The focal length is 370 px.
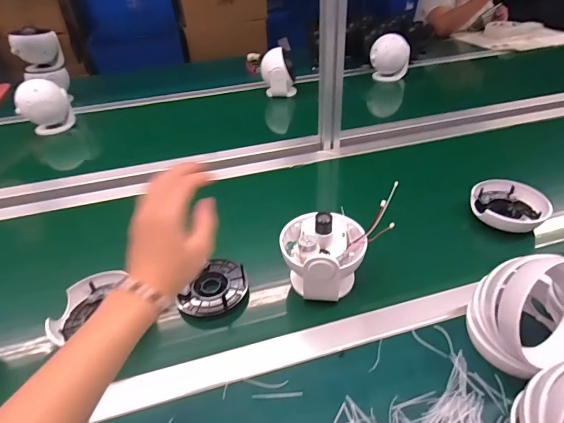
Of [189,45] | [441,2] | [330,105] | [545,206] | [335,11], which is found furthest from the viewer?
[189,45]

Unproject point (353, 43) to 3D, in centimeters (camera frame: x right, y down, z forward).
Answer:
(28.0, -65.7, 143.7)

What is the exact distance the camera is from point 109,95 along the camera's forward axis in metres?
2.210

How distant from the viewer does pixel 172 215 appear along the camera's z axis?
1.008 ft

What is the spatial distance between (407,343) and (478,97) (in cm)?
178.8

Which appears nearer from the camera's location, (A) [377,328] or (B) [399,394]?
(B) [399,394]

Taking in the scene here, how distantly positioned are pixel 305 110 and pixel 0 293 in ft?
3.488

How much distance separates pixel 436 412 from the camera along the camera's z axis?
38.6cm

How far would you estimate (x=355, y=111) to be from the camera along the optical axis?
1.625m

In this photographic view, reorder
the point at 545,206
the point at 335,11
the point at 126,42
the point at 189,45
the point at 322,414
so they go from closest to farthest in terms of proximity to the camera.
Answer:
the point at 322,414, the point at 545,206, the point at 335,11, the point at 126,42, the point at 189,45

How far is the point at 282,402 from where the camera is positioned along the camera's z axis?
0.402 metres

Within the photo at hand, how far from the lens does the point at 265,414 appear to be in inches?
15.49

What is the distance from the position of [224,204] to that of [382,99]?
26.39 inches

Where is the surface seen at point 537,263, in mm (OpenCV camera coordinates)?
(268, 55, 382)

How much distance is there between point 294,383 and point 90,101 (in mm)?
2217

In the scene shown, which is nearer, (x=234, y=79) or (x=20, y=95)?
(x=20, y=95)

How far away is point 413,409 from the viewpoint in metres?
0.391

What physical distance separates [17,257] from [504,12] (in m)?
2.183

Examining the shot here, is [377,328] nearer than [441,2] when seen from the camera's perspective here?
Yes

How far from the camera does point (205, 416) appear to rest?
39.3 cm

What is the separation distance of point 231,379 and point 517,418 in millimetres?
299

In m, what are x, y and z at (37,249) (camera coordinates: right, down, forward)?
(-0.744, 0.116, 1.127)

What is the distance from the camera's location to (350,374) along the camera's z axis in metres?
0.428
